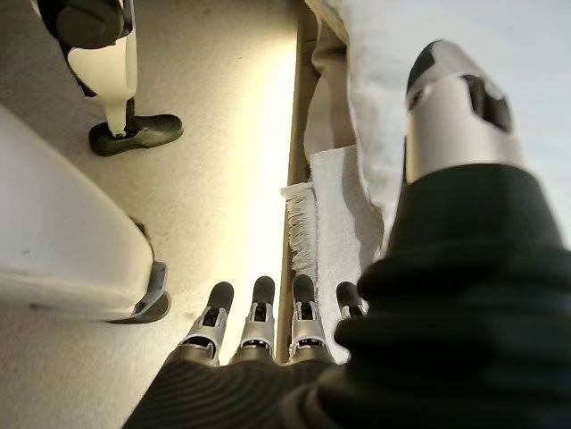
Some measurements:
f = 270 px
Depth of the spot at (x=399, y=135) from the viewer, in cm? 26.1 centimeters
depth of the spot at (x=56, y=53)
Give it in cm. 60.2 centimeters
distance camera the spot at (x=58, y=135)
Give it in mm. 563 millimeters
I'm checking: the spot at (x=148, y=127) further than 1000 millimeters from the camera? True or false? False
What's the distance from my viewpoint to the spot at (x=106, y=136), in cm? 54.4 centimeters
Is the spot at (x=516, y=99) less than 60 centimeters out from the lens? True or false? True
